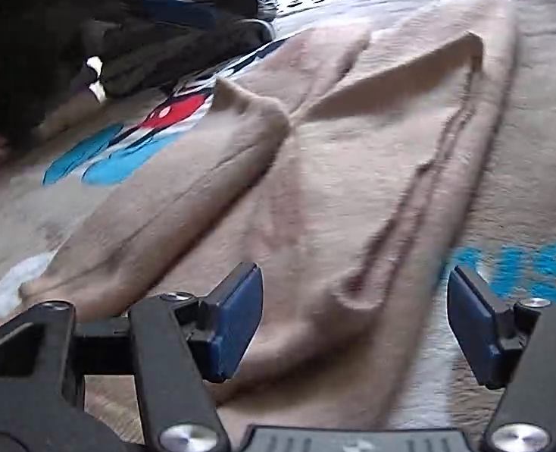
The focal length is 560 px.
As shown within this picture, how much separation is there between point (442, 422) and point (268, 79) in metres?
0.350

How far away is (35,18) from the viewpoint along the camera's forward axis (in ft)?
0.885

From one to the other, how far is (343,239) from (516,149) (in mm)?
115

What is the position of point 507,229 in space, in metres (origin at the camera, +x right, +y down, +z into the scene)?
(0.093, 0.003, 0.218)

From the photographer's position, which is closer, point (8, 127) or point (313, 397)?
point (313, 397)

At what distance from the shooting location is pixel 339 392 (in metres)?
0.172

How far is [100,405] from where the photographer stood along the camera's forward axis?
21.5 centimetres

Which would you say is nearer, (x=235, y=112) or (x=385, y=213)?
(x=385, y=213)

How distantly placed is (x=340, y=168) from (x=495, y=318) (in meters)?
0.177

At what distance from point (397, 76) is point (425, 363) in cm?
19.4

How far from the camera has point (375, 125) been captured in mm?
301

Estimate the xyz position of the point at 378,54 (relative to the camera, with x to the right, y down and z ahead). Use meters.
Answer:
(0.073, -0.126, 0.400)

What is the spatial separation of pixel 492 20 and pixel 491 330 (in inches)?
13.70

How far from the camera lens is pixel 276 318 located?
7.90 inches

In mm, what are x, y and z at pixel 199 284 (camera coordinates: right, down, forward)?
(-36, 27, 260)

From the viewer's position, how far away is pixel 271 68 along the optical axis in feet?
1.513

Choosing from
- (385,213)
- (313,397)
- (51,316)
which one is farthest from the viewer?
(385,213)

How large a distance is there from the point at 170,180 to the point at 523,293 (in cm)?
21.0

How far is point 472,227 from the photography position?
0.749 ft

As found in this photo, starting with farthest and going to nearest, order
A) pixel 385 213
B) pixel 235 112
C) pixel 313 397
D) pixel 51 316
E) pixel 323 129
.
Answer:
pixel 235 112 > pixel 323 129 > pixel 385 213 > pixel 313 397 > pixel 51 316

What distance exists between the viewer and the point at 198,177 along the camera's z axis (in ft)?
1.035

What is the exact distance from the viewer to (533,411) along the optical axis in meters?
0.062

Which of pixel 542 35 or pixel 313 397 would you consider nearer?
pixel 313 397
